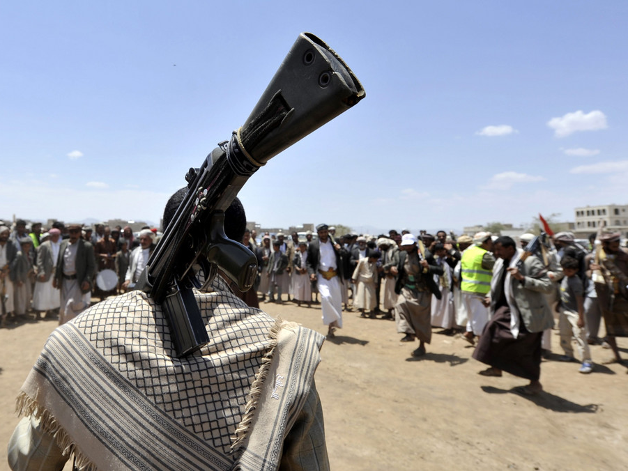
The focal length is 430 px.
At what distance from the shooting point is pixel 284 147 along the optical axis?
0.99m

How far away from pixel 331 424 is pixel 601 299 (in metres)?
5.01

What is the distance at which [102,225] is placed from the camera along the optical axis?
13212 millimetres

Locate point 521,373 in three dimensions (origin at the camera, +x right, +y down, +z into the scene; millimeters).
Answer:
(2659, 1759, 5433)

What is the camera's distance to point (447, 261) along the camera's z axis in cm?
941

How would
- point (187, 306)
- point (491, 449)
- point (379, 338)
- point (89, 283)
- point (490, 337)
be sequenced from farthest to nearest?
point (379, 338), point (89, 283), point (490, 337), point (491, 449), point (187, 306)

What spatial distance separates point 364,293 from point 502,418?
6520mm

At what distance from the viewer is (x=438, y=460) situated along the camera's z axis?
395cm

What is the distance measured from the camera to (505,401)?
5.38m

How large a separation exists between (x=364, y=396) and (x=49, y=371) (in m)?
4.75

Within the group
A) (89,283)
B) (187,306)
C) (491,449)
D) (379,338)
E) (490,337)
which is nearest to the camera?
(187,306)

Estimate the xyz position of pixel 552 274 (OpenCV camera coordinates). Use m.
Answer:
(3.61, 0.58, 6.42)

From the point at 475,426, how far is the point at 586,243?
21.7 metres

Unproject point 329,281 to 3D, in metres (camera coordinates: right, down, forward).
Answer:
(0.32, 0.93, 8.59)

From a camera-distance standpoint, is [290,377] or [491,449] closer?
[290,377]

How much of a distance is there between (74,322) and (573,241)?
827 centimetres

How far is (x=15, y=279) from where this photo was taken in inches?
358

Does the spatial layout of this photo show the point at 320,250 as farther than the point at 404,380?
Yes

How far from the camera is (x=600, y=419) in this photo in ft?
15.9

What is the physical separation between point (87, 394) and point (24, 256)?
32.2ft

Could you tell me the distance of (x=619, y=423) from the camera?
476cm

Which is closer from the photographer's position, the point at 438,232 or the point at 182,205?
the point at 182,205

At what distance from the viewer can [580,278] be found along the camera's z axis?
710cm
